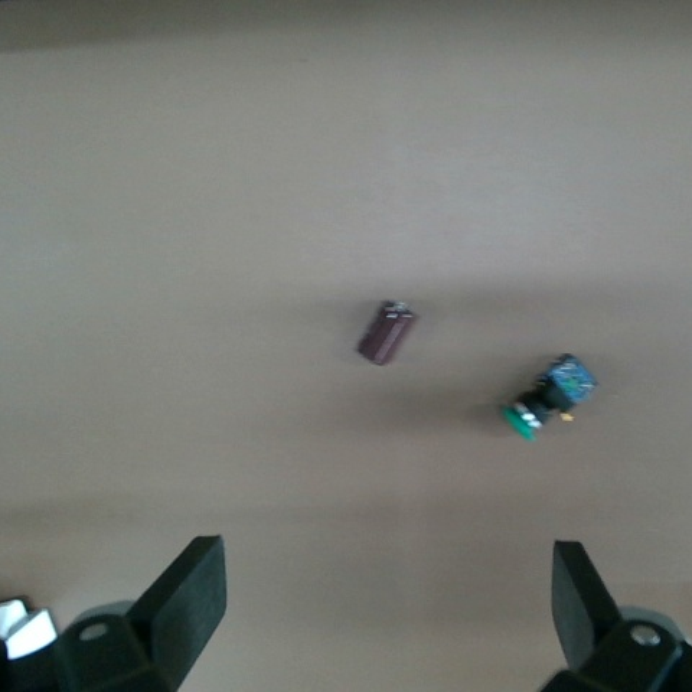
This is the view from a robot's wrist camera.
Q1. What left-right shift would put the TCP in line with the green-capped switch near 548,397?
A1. 11.4 cm right.

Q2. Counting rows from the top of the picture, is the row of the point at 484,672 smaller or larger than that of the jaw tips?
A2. Larger.

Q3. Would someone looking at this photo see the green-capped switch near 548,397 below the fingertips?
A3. No.

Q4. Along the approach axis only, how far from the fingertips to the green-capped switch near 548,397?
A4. 31.1 cm.

